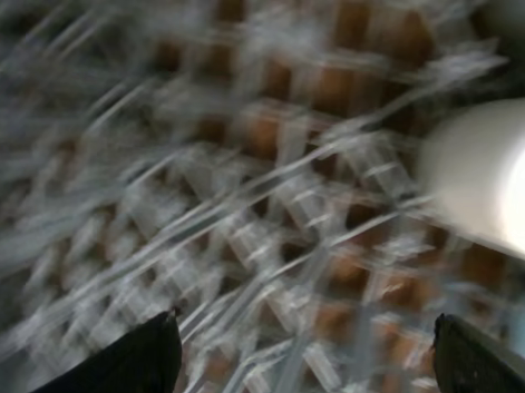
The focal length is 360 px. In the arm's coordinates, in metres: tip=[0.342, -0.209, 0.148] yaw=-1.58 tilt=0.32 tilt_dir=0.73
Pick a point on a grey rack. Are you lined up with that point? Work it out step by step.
Grey rack: pixel (233, 223)
Where the gripper would land: (357, 211)
Gap right in the image ≈ -0.085 m
Gap up in the image ≈ -0.014 m
Image right, in the arm's axes = (cos(yaw), sin(yaw)) = (cos(-1.58), sin(-1.58)) = (-0.009, -1.000)
Image up, in the arm's axes = (-sin(yaw), cos(yaw)) = (1.000, -0.009)
Move = gap right × image right + gap up × image up = -0.085 × (-0.009, -1.000) + (-0.014) × (1.000, -0.009) = (-0.013, 0.085) m
Target = tip + move = (0.342, -0.209) + (-0.013, 0.085) = (0.329, -0.124) m
Length of the move = √((-0.013)² + 0.085²) = 0.086 m
Lined up (within 0.02 m)? 0.086 ≥ 0.02, so no
